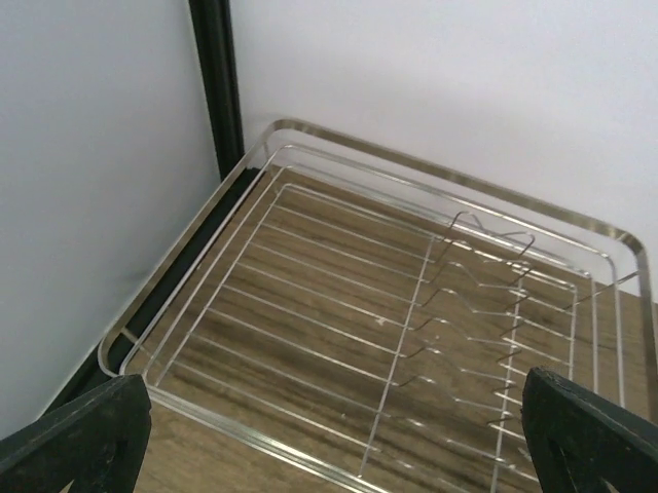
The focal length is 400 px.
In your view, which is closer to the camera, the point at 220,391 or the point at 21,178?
the point at 21,178

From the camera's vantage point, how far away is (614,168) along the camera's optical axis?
382mm

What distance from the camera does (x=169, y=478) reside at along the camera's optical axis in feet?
1.11

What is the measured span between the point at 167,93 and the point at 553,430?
1.429ft

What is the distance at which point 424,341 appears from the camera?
1.415 ft

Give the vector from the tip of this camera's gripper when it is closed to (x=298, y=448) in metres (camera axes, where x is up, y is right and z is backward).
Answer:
(-0.144, -0.032, -0.266)

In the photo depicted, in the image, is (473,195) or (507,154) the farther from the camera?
(473,195)

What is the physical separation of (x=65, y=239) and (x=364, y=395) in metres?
0.31

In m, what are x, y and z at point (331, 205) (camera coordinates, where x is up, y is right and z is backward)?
(0.058, -0.002, -0.528)

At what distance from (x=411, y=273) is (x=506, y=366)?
14.2 centimetres

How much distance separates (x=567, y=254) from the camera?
489 millimetres

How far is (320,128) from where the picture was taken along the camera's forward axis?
1.570 feet

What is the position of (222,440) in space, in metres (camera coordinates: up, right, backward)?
(-0.170, -0.099, -0.359)

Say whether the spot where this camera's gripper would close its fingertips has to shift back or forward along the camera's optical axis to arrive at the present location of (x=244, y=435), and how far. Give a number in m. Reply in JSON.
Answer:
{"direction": "forward", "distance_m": 0.263}

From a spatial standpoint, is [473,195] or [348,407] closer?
[348,407]

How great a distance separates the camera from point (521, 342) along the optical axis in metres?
0.44

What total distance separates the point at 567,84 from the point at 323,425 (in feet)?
1.22

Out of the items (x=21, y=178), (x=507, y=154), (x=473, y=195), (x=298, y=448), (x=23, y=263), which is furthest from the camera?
(x=473, y=195)

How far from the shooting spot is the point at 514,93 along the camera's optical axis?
1.196 feet

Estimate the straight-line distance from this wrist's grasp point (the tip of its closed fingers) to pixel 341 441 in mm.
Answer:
307

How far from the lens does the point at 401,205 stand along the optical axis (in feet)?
1.74

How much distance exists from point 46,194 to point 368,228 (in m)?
0.34

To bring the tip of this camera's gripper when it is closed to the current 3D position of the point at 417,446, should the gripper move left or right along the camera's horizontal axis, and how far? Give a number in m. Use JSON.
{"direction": "right", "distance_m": 0.078}

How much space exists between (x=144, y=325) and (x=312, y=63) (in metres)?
0.33

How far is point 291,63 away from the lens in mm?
429

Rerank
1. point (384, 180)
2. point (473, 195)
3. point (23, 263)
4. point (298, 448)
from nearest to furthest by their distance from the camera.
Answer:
point (23, 263) < point (298, 448) < point (473, 195) < point (384, 180)

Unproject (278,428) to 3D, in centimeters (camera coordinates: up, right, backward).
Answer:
(-16.4, -5.1, -36.8)
